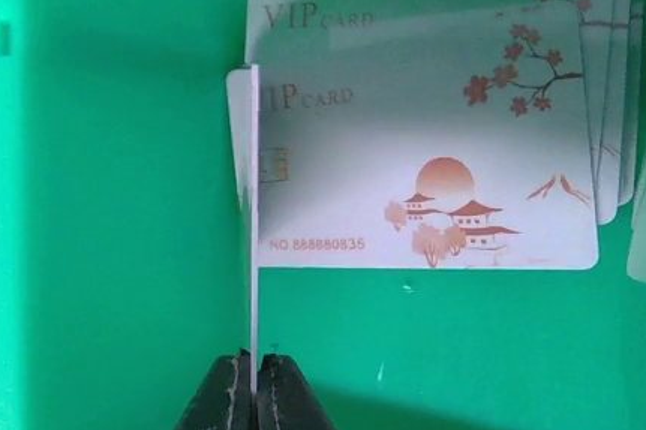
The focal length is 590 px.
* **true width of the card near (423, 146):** 3.0in
